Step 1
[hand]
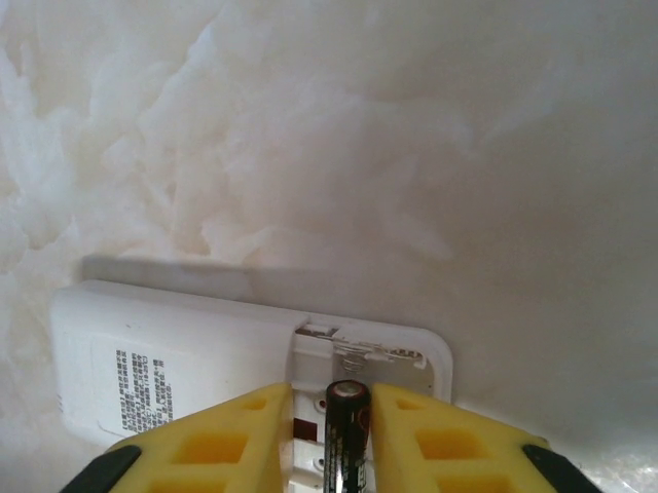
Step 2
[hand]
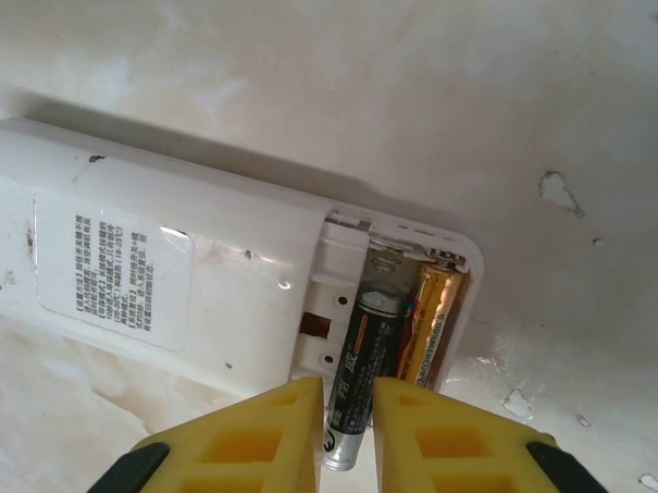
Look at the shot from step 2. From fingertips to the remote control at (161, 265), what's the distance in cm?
Roughly 5.2 centimetres.

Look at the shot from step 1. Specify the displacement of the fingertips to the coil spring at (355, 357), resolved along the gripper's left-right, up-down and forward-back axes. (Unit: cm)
0.5 centimetres right, 0.9 centimetres up and 0.6 centimetres forward in the gripper frame.

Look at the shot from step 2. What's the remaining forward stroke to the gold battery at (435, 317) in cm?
0.6 centimetres from the fingertips.

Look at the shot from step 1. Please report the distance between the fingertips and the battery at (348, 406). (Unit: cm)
That's about 0.7 centimetres.

